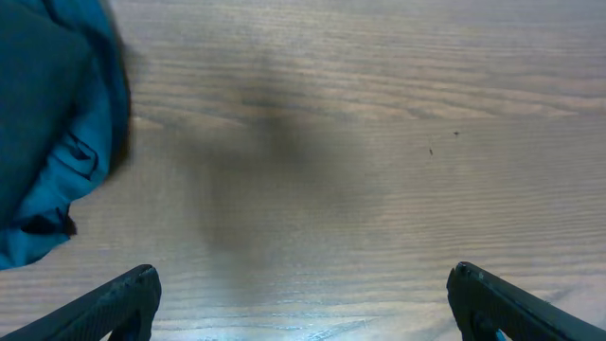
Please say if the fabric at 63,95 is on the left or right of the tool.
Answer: Left.
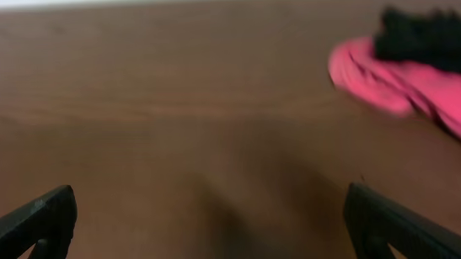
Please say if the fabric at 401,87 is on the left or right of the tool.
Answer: Right.
